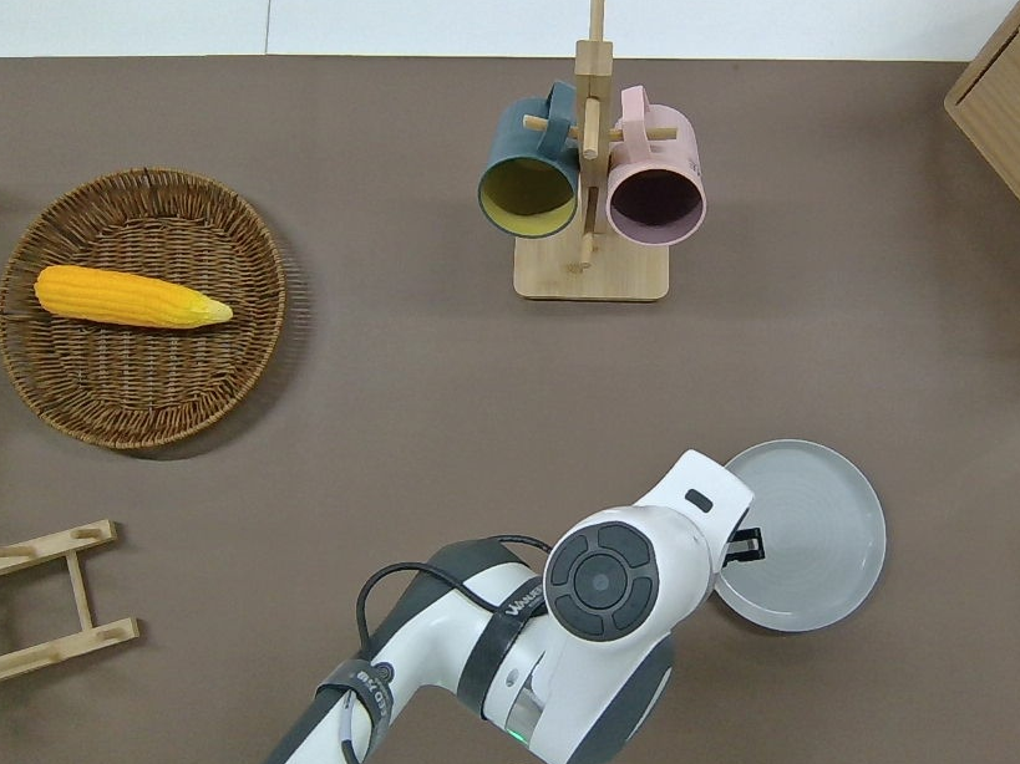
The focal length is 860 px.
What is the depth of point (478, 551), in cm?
59.2
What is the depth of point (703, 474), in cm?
65.3
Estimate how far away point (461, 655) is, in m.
0.556
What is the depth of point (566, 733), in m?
0.532
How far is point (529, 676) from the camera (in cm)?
54.1
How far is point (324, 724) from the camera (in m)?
0.476
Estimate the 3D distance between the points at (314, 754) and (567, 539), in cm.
17.7
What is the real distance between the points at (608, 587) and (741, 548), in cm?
25.7
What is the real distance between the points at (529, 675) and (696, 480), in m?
0.191
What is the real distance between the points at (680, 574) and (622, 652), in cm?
6.0
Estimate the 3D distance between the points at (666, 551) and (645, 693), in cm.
9.5
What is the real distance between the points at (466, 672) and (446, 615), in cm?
3.9
